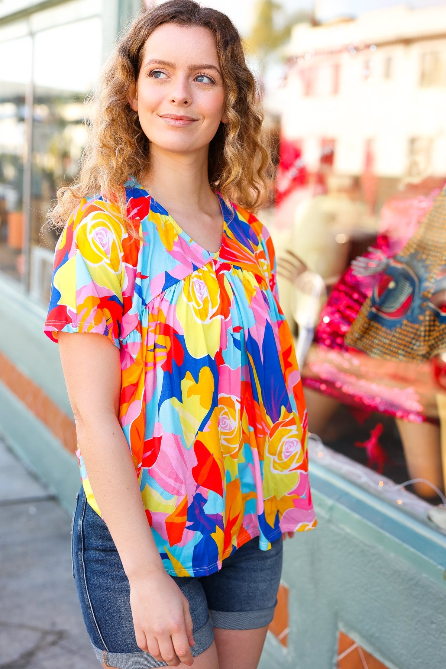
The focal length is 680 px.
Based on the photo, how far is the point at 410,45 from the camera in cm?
221

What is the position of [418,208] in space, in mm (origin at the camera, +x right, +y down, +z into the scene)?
(640, -413, 2225)

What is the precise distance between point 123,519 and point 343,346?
153cm

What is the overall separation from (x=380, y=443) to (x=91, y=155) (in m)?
1.48

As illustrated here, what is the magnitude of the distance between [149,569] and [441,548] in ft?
3.82

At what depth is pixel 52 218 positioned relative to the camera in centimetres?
141

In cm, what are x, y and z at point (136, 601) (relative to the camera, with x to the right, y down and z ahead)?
(-15, 45, 114)

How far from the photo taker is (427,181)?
2182mm

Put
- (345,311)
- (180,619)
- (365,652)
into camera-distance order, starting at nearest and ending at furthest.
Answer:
(180,619)
(365,652)
(345,311)

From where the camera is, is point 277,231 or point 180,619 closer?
point 180,619

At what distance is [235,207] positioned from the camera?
161 centimetres

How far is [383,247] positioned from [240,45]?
1.10 m

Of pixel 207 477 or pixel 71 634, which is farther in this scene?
pixel 71 634

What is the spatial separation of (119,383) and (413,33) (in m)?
1.67

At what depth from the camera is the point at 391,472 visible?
2.32 metres

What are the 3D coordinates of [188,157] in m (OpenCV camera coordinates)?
(-0.07, -0.36, 1.40)

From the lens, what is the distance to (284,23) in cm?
275

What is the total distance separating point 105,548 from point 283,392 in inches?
18.7

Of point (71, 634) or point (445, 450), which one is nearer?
point (445, 450)

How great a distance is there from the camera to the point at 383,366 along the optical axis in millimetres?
2350

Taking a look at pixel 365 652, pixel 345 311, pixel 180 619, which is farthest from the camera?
pixel 345 311

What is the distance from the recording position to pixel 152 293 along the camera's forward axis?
121 cm

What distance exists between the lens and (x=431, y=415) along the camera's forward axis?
2.20 meters
